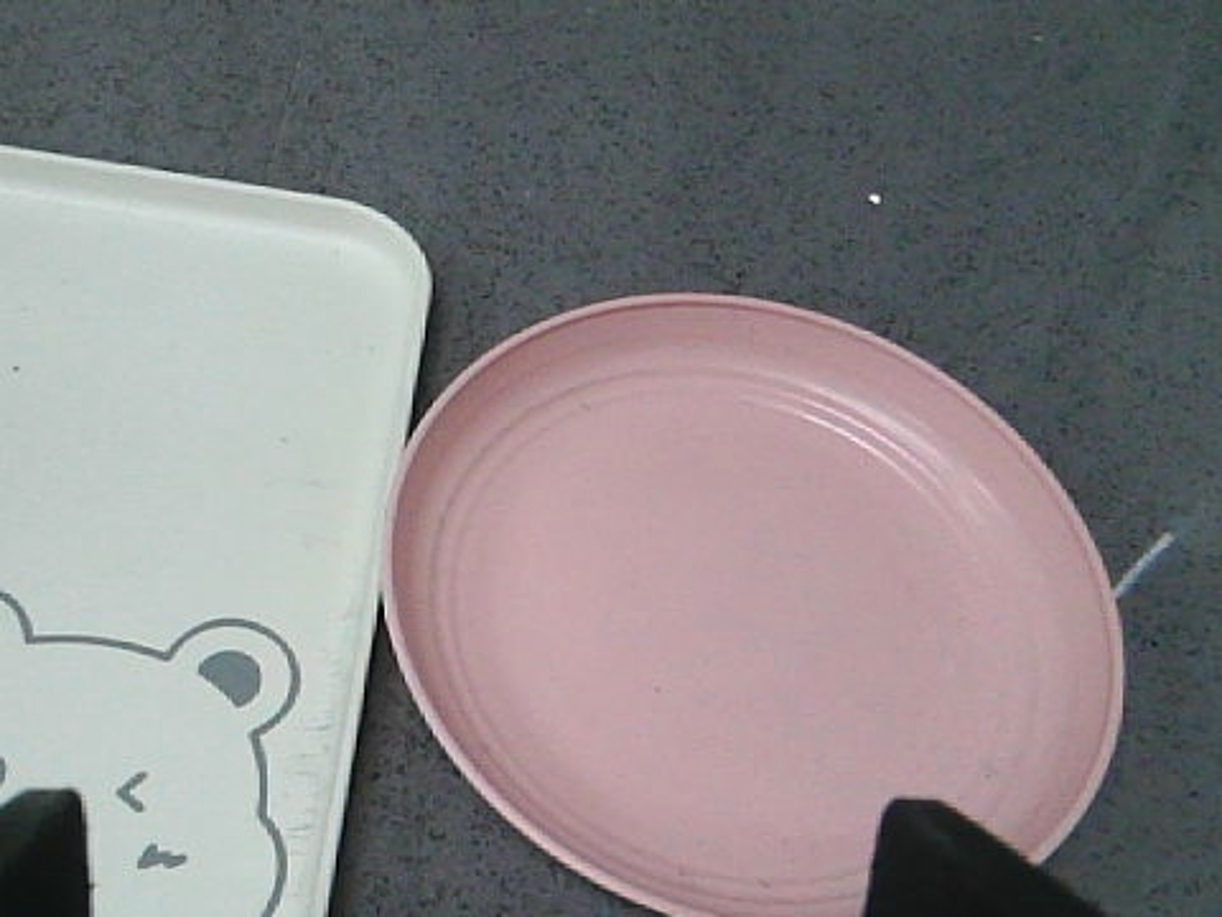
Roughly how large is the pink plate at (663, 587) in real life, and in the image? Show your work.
Actual size ≈ 19.5 cm
Edge pixels: (394, 498), (1114, 738)
Size in pixels = sqrt((1114 - 394)^2 + (738 - 498)^2) = 759 px
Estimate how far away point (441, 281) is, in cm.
42.0
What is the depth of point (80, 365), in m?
0.38
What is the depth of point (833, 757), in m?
0.34
